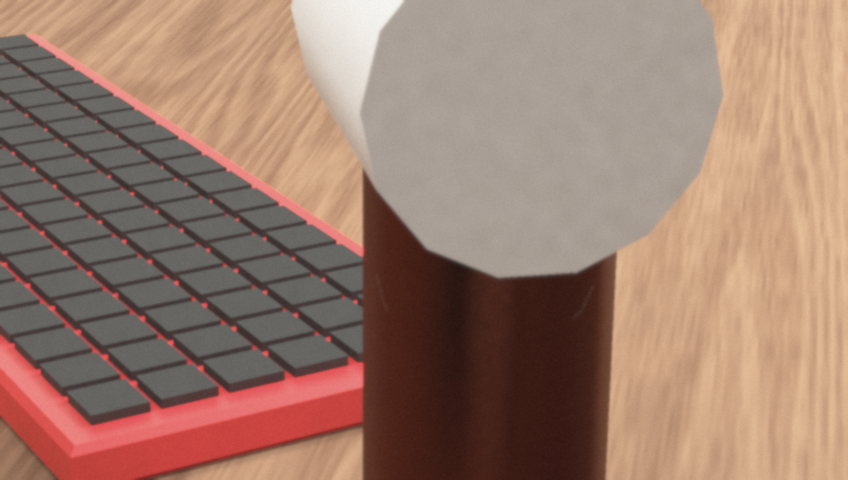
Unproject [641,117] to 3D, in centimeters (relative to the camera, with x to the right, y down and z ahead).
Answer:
(3.5, -2.0, 33.0)

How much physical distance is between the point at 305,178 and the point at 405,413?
375 millimetres

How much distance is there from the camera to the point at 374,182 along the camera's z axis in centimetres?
32.5

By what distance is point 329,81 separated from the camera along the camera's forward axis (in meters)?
0.348

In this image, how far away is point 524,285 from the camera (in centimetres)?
34.7

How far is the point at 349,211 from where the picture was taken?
2.294 ft

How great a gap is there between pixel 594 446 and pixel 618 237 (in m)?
0.050

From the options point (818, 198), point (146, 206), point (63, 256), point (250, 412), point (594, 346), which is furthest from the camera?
point (818, 198)

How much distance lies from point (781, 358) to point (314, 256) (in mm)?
140

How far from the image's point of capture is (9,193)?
662 mm

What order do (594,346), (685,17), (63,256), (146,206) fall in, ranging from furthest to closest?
(146,206), (63,256), (594,346), (685,17)

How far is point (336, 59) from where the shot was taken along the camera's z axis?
0.338m

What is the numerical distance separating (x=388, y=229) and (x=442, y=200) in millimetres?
26

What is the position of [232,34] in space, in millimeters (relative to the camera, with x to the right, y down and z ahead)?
(-84, -90, 903)

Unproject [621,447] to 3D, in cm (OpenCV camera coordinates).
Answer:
(5.1, 5.4, 53.8)

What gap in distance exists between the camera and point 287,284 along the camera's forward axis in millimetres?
594

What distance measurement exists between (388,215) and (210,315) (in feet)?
0.755

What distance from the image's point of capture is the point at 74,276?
598mm

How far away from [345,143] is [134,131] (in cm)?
8.4

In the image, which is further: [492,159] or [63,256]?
[63,256]

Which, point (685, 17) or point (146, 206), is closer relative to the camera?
point (685, 17)

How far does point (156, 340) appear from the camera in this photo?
557mm
